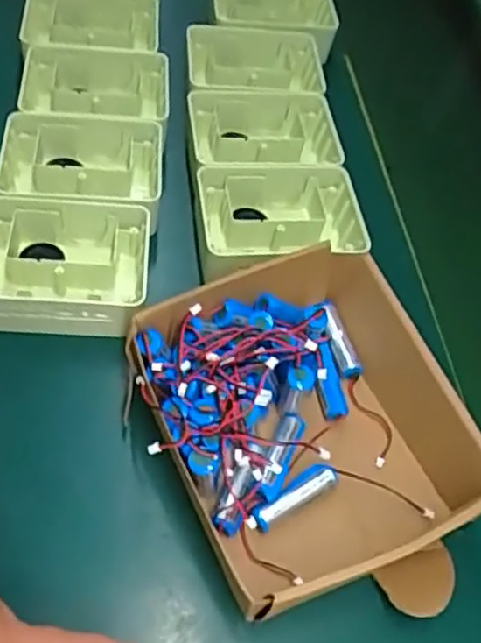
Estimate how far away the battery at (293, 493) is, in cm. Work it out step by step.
Edges: (249, 524), (332, 467)
Actual size ≈ 7.0 cm
Apparent size = √((332 − 249)² + (524 − 467)²) = 101 px
Focal length ≈ 650 px
Distance = focal length × actual size ÷ apparent size = 650 × 7.0 ÷ 101 = 45.0 cm
